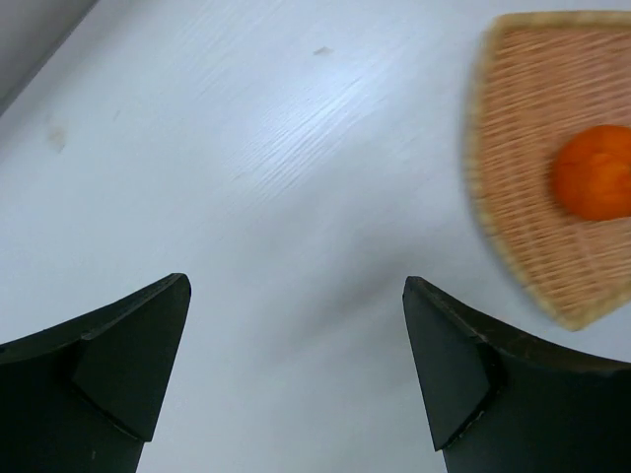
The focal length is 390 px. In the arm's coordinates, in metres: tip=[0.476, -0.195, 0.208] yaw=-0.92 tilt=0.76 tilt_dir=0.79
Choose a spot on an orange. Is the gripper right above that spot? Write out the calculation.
Orange: at (593, 165)
Where the gripper would land: (332, 229)
Error right in the picture ≈ 0.169 m
Error up in the picture ≈ 0.051 m
Picture right, in the arm's axes = (cos(yaw), sin(yaw)) = (cos(-0.92), sin(-0.92)) = (0.606, -0.796)
Picture up, in the arm's axes = (-sin(yaw), cos(yaw)) = (0.796, 0.606)
Move = error right × picture right + error up × picture up = 0.169 × (0.606, -0.796) + 0.051 × (0.796, 0.606) = (0.143, -0.104) m
Target = tip + move = (0.476, -0.195) + (0.143, -0.104) = (0.619, -0.299) m
Length of the move = √(0.143² + (-0.104)²) = 0.177 m
Lined up (within 0.02 m)? 0.177 ≥ 0.02, so no
